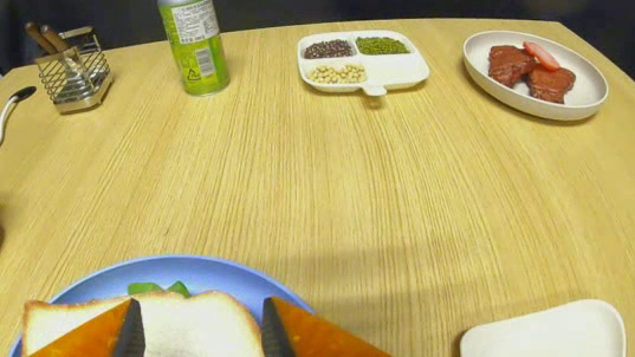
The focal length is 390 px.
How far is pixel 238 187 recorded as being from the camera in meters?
0.34

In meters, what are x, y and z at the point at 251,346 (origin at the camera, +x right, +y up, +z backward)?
(-0.027, -0.097, -0.177)

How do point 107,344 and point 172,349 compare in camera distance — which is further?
point 172,349

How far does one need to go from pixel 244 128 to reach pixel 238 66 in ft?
0.56

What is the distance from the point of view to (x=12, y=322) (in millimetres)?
209

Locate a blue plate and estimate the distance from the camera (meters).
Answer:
[201, 277], 0.232 meters

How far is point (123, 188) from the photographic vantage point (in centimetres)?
33.2

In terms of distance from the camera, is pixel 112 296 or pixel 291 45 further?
pixel 291 45

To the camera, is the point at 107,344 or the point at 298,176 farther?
the point at 298,176

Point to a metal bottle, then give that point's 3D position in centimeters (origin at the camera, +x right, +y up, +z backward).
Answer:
(192, 26), at (-13.4, 19.8, -39.1)

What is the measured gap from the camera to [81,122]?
42.3 cm

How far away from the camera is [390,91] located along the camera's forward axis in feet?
1.49

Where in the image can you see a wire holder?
(71, 69)

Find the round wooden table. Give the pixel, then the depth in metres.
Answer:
[377,181], 0.339 metres

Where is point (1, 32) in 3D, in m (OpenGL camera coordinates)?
(-0.786, 0.435, -0.683)

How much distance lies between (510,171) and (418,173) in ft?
0.30

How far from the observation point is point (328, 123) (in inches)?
16.13

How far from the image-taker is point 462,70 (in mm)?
481

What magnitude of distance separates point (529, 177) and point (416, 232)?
0.439 feet

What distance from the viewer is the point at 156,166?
358mm
